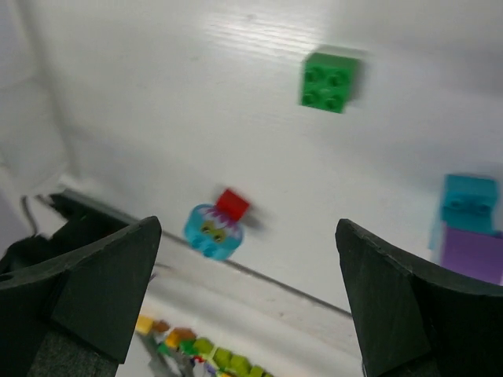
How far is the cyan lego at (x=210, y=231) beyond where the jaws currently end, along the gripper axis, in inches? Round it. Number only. 3
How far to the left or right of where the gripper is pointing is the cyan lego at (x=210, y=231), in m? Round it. left 0.04
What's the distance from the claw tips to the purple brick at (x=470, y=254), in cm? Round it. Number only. 13
